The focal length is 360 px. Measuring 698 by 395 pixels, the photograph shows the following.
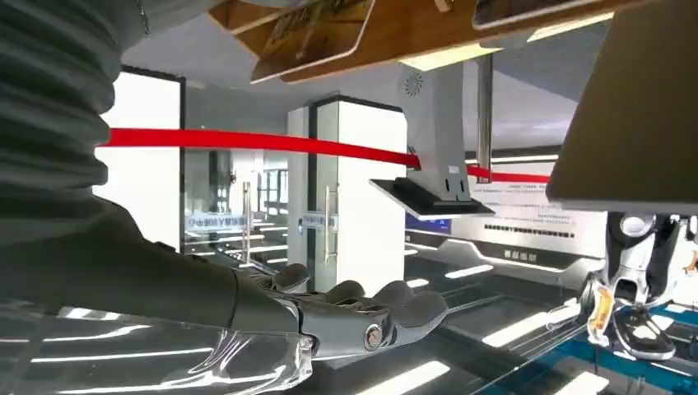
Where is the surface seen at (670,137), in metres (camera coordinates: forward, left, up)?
(0.120, -0.109, 0.021)

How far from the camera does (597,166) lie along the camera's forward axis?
120 millimetres

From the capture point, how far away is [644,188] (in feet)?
0.386

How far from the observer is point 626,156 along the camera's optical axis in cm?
11.9

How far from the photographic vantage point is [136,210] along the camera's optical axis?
113.16 inches

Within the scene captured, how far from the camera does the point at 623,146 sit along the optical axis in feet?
0.393

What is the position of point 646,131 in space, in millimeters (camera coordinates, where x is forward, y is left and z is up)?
(120, -101, 24)

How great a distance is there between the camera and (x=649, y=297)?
59.30 inches

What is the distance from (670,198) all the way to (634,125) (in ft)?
0.089

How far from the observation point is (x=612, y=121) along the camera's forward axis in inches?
4.80

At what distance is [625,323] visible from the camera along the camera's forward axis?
5.588 feet

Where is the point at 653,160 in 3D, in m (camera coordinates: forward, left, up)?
(0.119, -0.103, 0.014)

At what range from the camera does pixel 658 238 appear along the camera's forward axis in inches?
59.26
